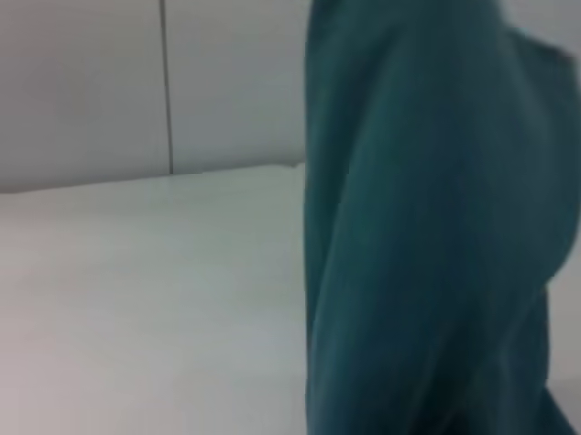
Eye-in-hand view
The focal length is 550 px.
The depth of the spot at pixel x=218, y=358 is 0.358 m.
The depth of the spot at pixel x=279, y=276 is 0.468 m.
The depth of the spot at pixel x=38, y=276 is 0.453 m.
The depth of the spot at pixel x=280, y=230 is 0.559 m.
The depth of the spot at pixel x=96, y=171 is 0.636 m.
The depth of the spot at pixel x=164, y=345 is 0.370 m.
